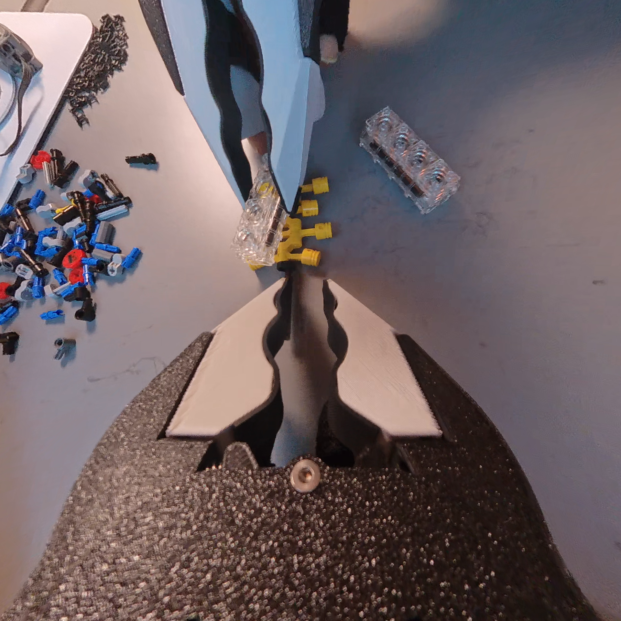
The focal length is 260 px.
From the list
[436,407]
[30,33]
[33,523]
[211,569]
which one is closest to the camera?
[211,569]

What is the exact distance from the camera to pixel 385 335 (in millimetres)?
96

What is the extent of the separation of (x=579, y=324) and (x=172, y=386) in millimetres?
190

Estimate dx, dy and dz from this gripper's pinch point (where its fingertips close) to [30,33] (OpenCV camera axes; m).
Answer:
(-0.267, -0.250, 0.096)

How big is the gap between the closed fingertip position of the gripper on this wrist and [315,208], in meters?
0.052

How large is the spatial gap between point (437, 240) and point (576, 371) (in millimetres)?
96

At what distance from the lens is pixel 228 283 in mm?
171

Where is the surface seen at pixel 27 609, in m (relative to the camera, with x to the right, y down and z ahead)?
(-0.043, 0.046, 0.040)

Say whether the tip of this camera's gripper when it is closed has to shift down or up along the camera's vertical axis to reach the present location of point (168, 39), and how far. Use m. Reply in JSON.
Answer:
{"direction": "up", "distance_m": 0.116}

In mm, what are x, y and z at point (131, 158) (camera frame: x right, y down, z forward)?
(-136, -116, 198)

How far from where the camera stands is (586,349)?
13.3cm

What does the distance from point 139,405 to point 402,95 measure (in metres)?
0.233

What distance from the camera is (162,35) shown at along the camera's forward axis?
0.126 metres

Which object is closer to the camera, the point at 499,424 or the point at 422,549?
the point at 422,549

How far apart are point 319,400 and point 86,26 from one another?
388 mm

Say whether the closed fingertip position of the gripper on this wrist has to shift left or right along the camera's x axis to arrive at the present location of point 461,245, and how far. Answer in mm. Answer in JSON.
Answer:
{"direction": "right", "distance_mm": 89}

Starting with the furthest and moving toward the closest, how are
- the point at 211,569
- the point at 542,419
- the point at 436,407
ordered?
1. the point at 542,419
2. the point at 436,407
3. the point at 211,569

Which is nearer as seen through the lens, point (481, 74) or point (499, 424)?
point (499, 424)

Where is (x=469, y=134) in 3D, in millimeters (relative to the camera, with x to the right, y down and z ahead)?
(102, -113, 167)

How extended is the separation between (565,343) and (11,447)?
335mm

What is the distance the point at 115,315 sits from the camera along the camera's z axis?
0.584 feet

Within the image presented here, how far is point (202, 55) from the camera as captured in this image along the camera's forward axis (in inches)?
4.83

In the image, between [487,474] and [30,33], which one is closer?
[487,474]

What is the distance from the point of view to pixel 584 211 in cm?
14.7

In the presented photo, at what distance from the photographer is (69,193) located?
19.6cm

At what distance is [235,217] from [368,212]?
9.0cm

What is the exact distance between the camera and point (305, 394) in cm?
14.9
